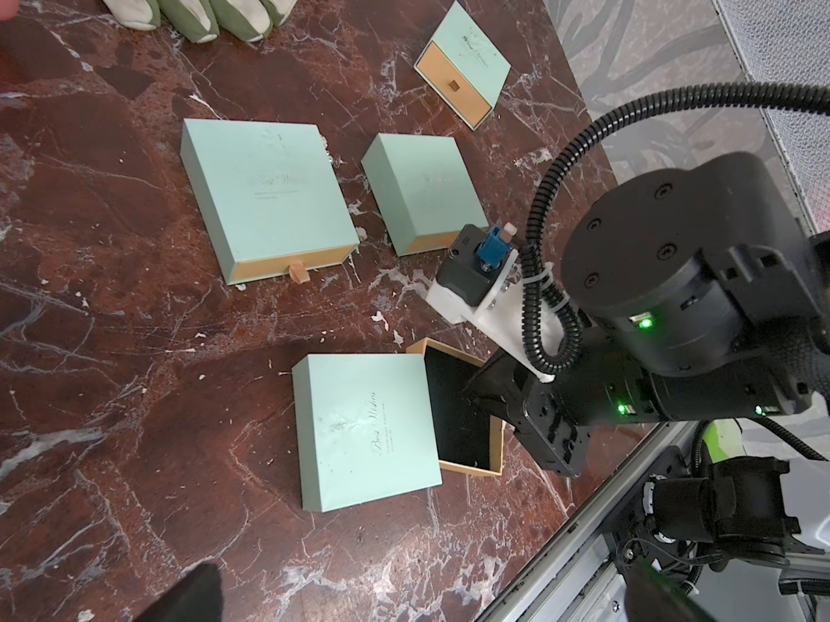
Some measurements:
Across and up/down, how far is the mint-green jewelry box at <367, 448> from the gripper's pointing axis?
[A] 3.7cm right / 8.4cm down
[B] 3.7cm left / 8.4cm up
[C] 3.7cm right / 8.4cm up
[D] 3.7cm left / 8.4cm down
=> [D]
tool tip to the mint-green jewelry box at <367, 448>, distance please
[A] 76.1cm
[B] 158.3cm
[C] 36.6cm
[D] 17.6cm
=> [D]
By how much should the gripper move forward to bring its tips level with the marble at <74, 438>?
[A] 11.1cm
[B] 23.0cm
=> [A]
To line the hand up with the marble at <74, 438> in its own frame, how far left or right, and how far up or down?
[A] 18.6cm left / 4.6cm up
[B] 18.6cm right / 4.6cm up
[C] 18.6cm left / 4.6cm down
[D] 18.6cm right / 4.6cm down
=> [C]
